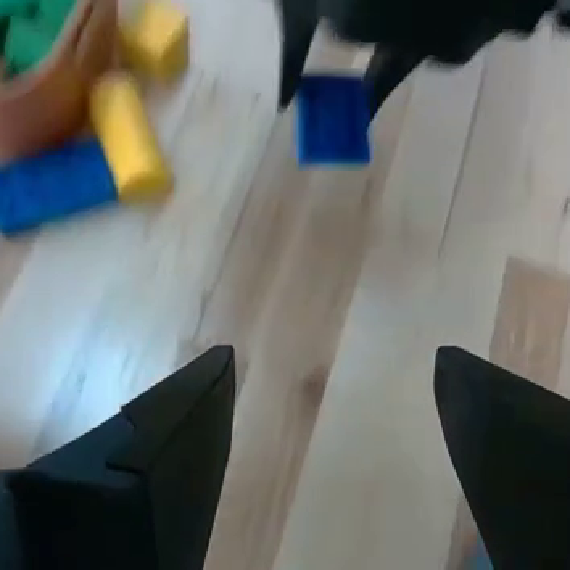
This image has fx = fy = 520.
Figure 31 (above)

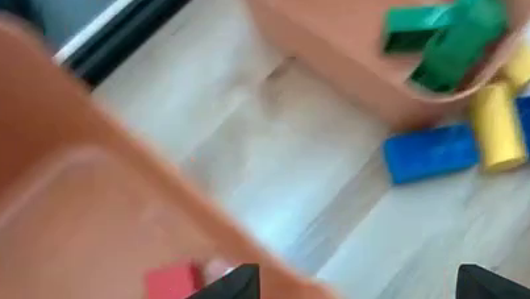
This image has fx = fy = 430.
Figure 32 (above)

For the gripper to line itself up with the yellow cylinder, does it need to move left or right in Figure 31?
Left
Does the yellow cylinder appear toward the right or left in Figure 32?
Right
